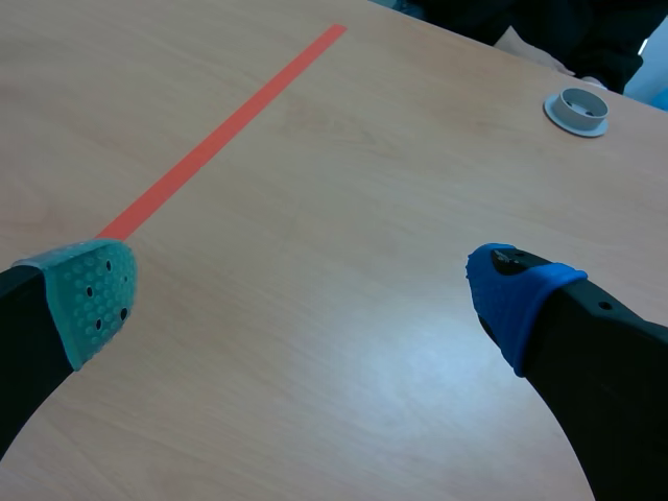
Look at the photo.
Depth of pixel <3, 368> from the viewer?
76 mm
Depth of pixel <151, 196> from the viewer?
342 mm
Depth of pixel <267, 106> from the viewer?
427 mm
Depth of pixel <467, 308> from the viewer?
324 mm
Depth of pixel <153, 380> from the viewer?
261 mm
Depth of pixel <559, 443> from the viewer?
274 mm
